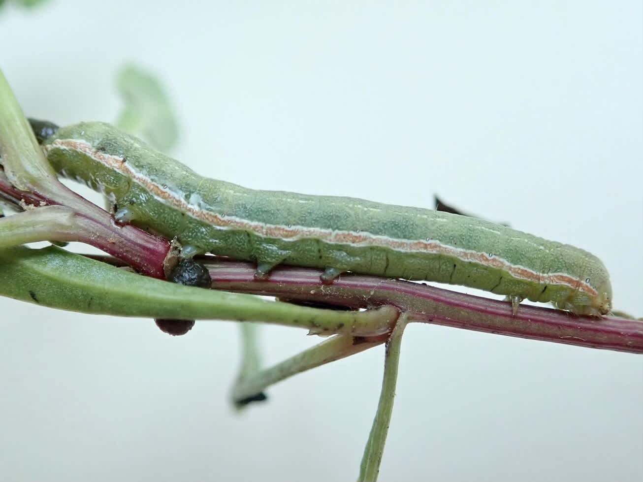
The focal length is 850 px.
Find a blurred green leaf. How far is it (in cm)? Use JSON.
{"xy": [146, 108], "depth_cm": 5.5}
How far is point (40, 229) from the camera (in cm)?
3.7
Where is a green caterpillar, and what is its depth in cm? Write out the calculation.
Position in the image: (322, 226)
Endpoints: (48, 157), (607, 292)
Span in pixels = √((607 - 48)² + (292 - 157)²) = 575 px
Physical span ≈ 3.0 cm
Depth = focal length × physical span / span in pixels = 850 × 3.0 / 575 = 4.4 cm
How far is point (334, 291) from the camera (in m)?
0.041
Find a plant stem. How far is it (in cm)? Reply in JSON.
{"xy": [304, 363], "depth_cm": 4.2}
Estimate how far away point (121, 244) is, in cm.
3.9
